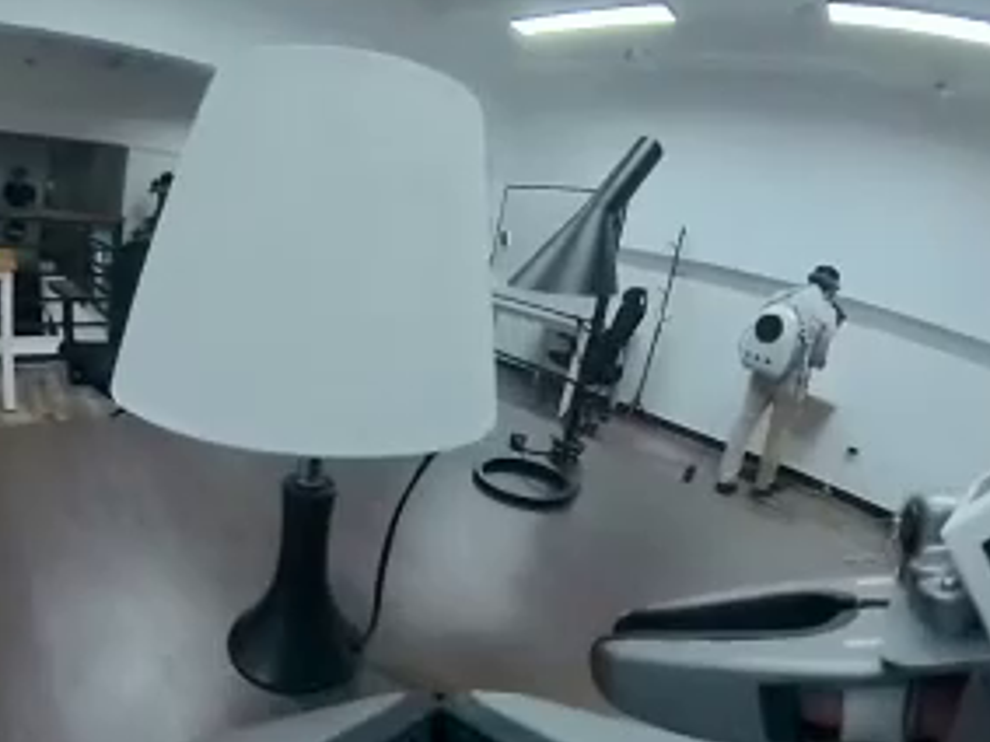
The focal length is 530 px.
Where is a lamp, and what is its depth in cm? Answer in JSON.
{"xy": [323, 250], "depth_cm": 21.7}
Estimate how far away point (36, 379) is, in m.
2.590
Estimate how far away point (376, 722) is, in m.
0.093
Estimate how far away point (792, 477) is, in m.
3.461
